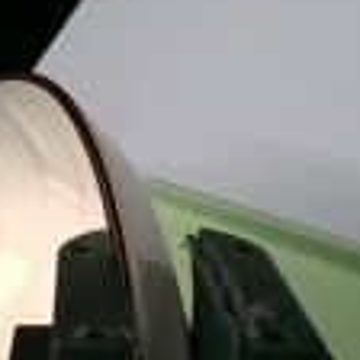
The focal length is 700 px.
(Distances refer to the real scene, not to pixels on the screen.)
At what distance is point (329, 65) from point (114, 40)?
21.4 centimetres

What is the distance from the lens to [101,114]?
49.1 cm

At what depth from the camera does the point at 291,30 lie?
16.05 inches

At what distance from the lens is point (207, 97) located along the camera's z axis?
42.4 centimetres

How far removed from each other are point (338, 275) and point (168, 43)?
242 millimetres

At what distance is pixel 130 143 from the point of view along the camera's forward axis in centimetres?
45.0

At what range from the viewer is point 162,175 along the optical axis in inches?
16.20

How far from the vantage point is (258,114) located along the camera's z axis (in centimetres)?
38.7

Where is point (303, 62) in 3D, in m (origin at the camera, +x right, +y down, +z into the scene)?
(0.063, -0.061, 0.387)

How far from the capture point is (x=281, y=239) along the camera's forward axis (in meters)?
0.320

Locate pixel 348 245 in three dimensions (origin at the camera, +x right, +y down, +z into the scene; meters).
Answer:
(0.066, 0.027, 0.290)

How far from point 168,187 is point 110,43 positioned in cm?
19.7

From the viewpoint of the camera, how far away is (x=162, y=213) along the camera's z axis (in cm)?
38.6

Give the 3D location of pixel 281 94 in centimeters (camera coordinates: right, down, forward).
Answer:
(5.1, -4.4, 38.3)

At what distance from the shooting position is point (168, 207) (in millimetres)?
386

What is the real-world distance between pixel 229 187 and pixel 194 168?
0.033m
